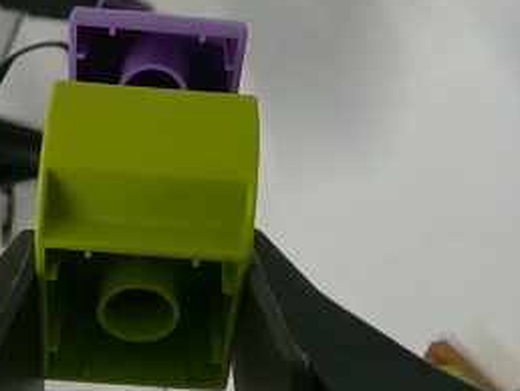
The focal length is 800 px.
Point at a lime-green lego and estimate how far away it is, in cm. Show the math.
Position in the image: (148, 178)
Edge pixels: (37, 228), (252, 243)
Size in the image = sqrt((252 - 37)**2 + (243 - 228)**2) = 216 px
True size ~ 3.2 cm
Depth = focal length * true size / size in the image = 800 * 3.2 / 216 = 11.9 cm
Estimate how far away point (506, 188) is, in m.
0.326
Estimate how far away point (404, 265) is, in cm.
37.3
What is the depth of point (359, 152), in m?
0.408
